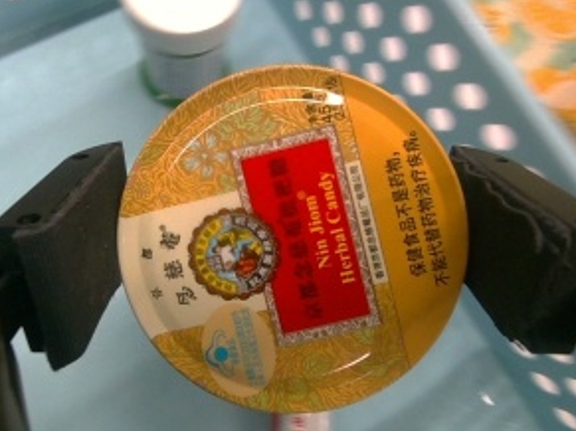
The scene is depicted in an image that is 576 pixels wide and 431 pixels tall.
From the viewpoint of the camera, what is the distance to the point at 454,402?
18.3cm

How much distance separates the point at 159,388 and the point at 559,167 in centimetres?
15.3

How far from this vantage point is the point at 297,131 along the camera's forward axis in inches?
3.07

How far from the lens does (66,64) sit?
184 millimetres

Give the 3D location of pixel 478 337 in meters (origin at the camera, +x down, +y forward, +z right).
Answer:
(0.052, 0.190, 0.081)

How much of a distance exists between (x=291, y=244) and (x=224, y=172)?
18mm

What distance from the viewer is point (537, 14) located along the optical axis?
22.9 centimetres

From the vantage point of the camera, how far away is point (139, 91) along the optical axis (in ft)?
0.61

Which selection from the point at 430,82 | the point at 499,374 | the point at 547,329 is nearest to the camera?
the point at 547,329

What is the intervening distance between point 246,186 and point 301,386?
38mm

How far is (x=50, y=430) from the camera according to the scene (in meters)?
0.15

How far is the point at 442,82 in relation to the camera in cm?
14.2

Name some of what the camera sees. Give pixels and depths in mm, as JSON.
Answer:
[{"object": "red label", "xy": [291, 236], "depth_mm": 79}, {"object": "white cap", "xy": [179, 20], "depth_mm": 137}]

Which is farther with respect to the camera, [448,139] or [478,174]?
[448,139]

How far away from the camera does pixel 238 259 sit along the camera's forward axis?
7.8 centimetres

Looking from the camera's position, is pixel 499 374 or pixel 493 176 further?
pixel 499 374

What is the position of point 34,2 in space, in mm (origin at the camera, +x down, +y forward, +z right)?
(-93, 177, -110)

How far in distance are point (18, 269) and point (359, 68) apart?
147 millimetres
